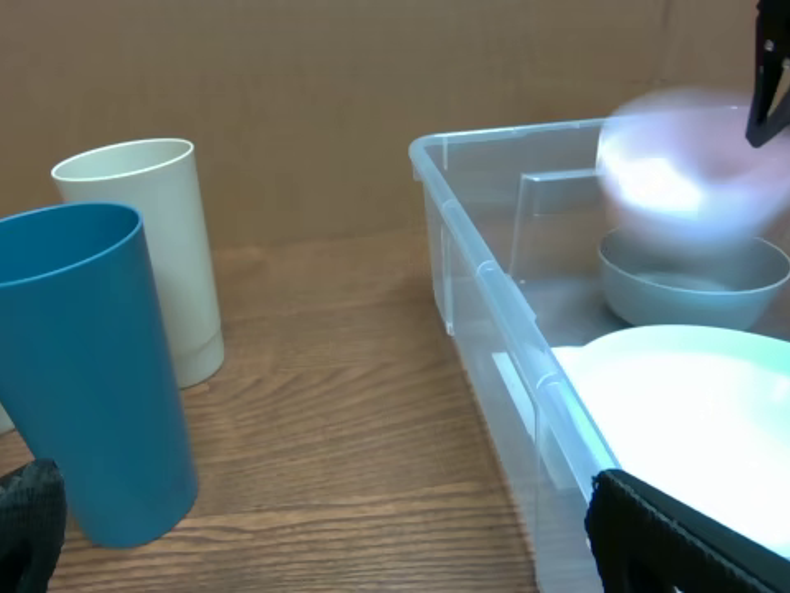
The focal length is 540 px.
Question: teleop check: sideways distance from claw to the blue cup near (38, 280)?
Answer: Maybe 10.9 centimetres left.

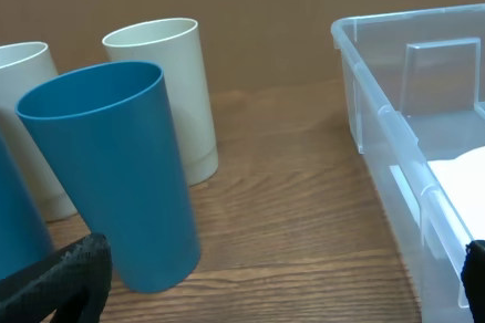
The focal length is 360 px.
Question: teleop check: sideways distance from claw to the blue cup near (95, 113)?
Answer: Maybe 10.8 centimetres left.

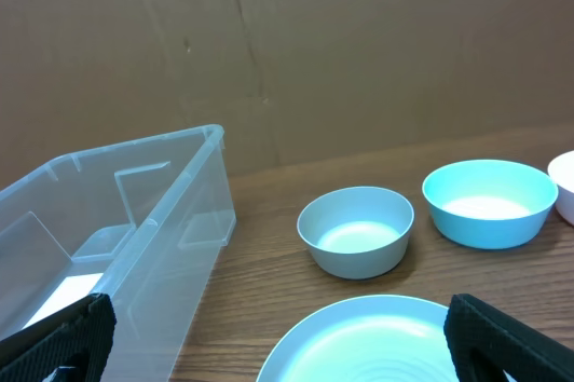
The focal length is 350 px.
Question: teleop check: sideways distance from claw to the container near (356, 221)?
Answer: Maybe 9.7 centimetres right.

